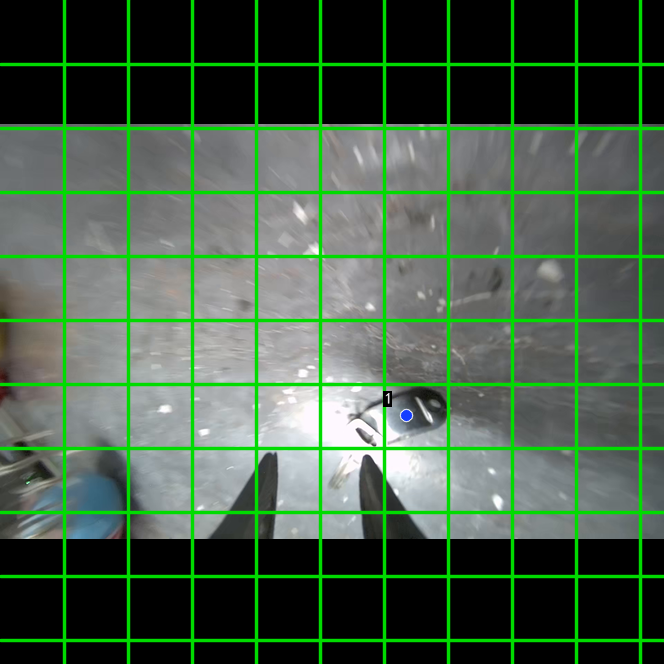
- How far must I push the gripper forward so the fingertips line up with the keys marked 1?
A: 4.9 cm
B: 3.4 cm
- B
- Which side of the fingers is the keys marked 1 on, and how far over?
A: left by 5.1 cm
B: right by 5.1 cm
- B
